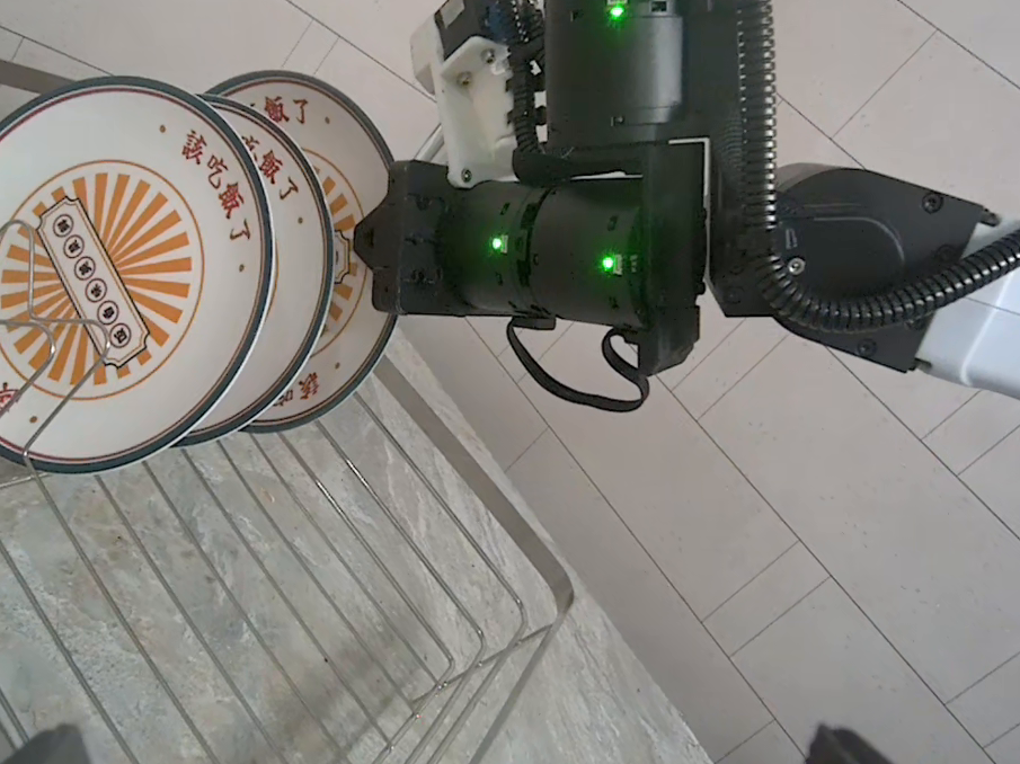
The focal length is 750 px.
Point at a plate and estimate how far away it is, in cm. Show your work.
Position in the image: (92, 289)
Endpoints: (57, 469), (138, 79)
Size in the image = √((138 - 57)² + (469 - 79)²) = 398 px
Real size ≈ 17.8 cm
Distance from the camera = focal length · real size / size in the image = 750 · 17.8 / 398 = 33.5 cm
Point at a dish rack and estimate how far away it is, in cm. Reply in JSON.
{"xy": [281, 609], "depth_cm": 42.9}
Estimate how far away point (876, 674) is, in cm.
66.8
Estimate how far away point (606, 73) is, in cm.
27.0
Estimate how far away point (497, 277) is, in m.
0.332
